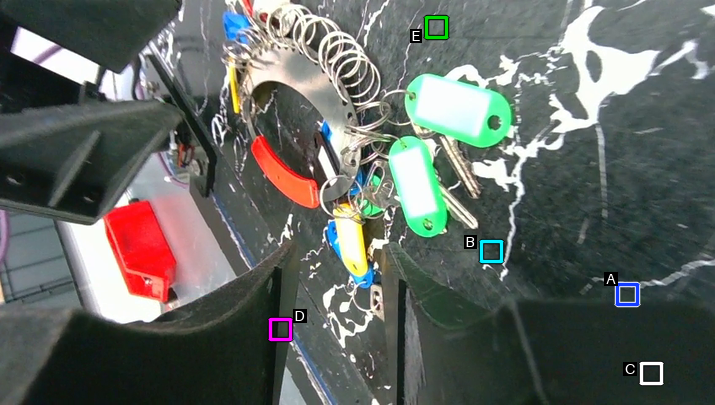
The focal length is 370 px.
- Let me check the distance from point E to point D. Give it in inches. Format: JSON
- {"answer_in": 5}
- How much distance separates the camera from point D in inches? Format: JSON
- {"answer_in": 4}
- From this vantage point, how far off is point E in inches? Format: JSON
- {"answer_in": 6}
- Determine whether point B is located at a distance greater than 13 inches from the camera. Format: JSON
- {"answer": false}
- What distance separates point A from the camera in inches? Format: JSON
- {"answer_in": 5}
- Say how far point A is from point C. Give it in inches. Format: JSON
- {"answer_in": 5}
